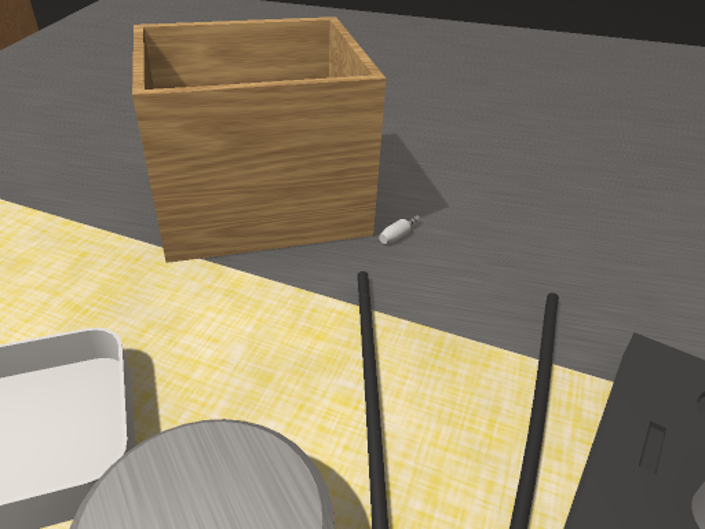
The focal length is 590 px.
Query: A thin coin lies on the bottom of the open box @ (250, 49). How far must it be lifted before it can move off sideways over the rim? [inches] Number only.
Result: 3.8
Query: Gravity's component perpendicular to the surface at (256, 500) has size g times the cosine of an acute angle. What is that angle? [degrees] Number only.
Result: 0
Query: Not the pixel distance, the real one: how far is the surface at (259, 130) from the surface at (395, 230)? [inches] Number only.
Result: 4.2
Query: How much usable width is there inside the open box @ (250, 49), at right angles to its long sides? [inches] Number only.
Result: 3.7
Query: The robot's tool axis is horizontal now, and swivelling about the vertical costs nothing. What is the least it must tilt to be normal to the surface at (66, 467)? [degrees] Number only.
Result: 90
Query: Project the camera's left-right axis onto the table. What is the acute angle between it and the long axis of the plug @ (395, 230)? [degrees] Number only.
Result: 46
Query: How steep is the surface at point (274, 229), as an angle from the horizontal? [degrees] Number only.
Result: 90
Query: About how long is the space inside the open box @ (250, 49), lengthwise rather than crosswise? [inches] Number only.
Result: 4.5
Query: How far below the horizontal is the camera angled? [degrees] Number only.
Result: 39
